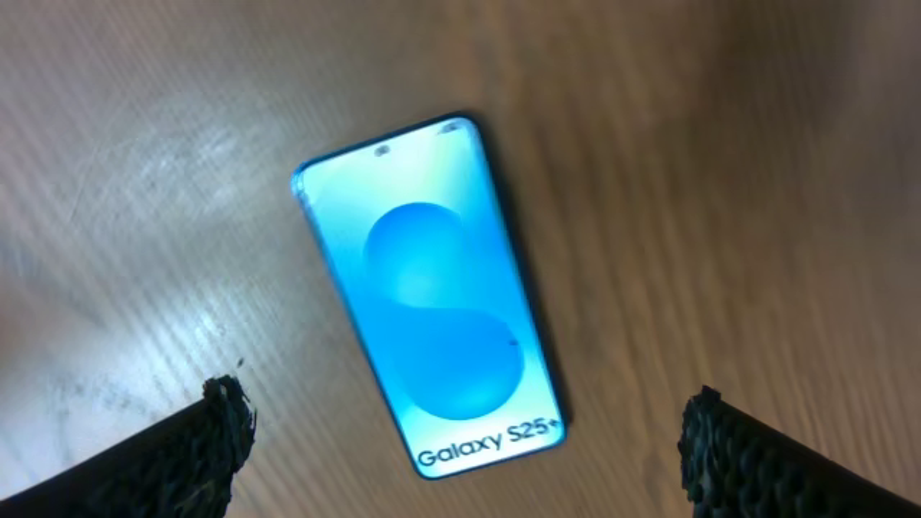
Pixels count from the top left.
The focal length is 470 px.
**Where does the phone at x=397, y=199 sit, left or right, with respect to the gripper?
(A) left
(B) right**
A

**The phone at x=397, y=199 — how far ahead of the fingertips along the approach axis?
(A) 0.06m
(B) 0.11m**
B

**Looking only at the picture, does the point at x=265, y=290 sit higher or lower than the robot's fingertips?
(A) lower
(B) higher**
B

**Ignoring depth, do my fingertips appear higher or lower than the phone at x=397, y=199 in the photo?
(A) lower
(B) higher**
A

